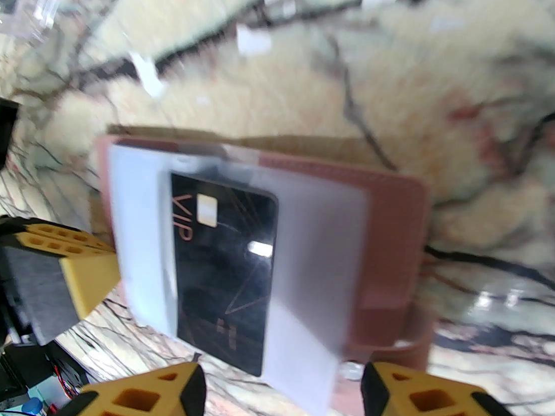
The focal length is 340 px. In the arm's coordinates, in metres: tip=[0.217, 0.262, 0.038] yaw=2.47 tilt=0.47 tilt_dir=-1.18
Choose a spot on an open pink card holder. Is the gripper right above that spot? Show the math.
Open pink card holder: pixel (393, 208)
Where the gripper would land: (318, 317)
Error right in the image ~ 0.019 m
Error up in the image ~ 0.040 m
Image right, in the arm's axes = (cos(yaw), sin(yaw)) = (cos(2.47), sin(2.47)) = (-0.783, 0.622)
Image up, in the arm's axes = (-sin(yaw), cos(yaw)) = (-0.622, -0.783)
Move = error right * image right + error up * image up = 0.019 * (-0.783, 0.622) + 0.040 * (-0.622, -0.783) = (-0.040, -0.020) m
Target = tip + move = (0.217, 0.262) + (-0.040, -0.020) = (0.177, 0.242) m
Distance to move = sqrt((-0.040)**2 + (-0.020)**2) = 0.045 m
Lined up (within 0.02 m)? 0.045 >= 0.02, so no
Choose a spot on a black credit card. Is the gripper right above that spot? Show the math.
Black credit card: pixel (223, 268)
Where the gripper would land: (318, 317)
Error right in the image ~ -0.039 m
Error up in the image ~ 0.009 m
Image right, in the arm's axes = (cos(yaw), sin(yaw)) = (cos(2.47), sin(2.47)) = (-0.783, 0.622)
Image up, in the arm's axes = (-sin(yaw), cos(yaw)) = (-0.622, -0.783)
Move = error right * image right + error up * image up = -0.039 * (-0.783, 0.622) + 0.009 * (-0.622, -0.783) = (0.025, -0.031) m
Target = tip + move = (0.217, 0.262) + (0.025, -0.031) = (0.242, 0.231) m
Distance to move = sqrt(0.025**2 + (-0.031)**2) = 0.040 m
Lined up (within 0.02 m)? 0.040 >= 0.02, so no
